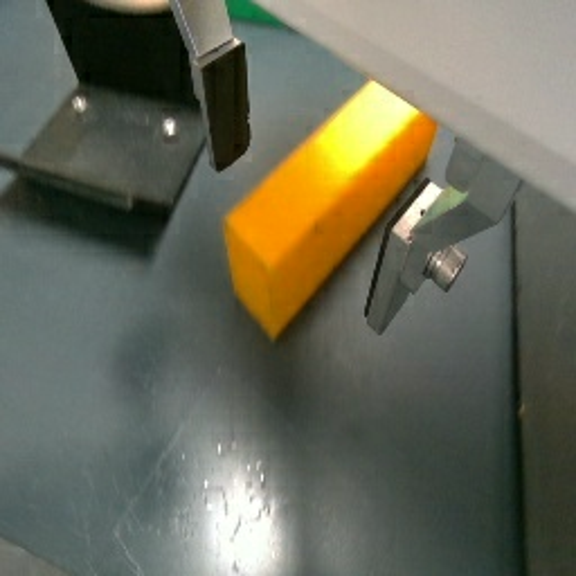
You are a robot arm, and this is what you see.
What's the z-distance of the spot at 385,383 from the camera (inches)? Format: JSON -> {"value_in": 7.0}
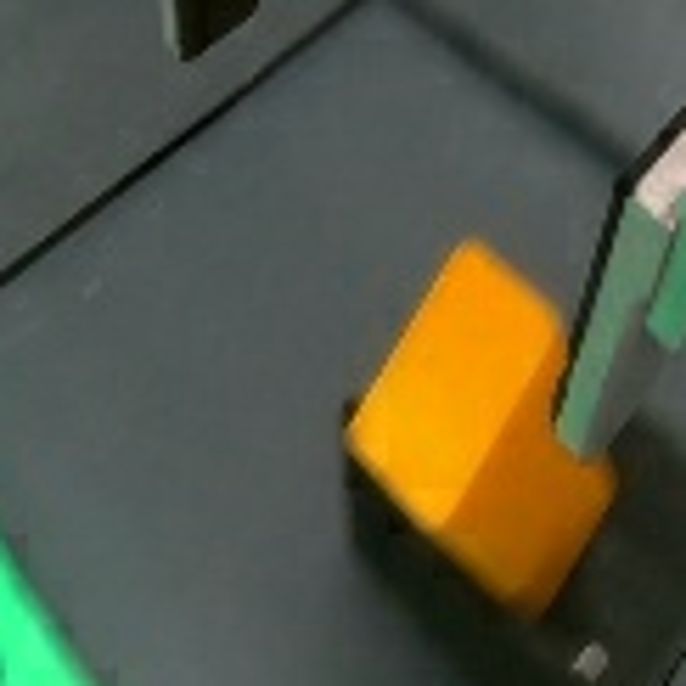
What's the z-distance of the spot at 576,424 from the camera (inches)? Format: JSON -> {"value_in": 5.1}
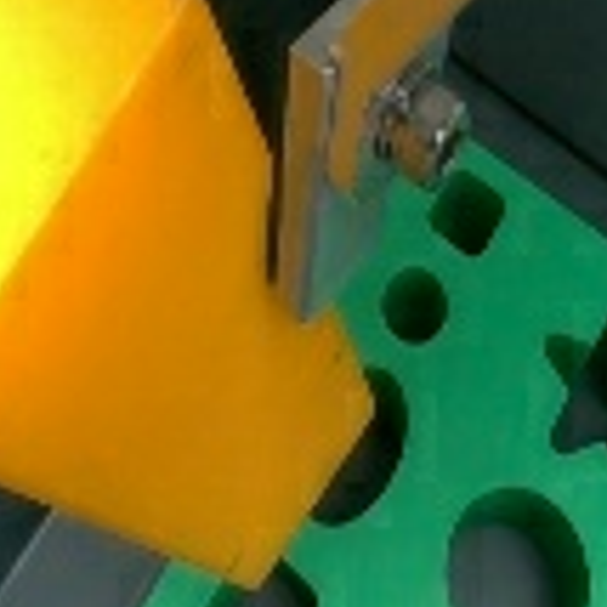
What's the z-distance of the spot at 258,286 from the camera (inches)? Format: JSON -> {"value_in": 6.3}
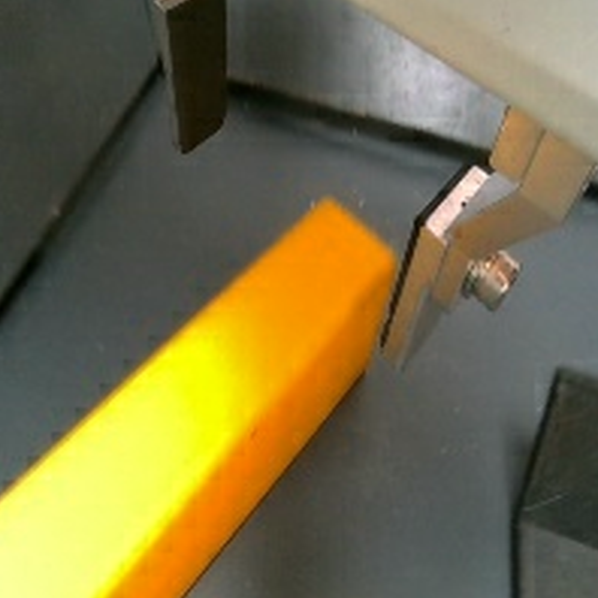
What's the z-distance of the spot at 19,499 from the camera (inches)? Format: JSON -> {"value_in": 4.2}
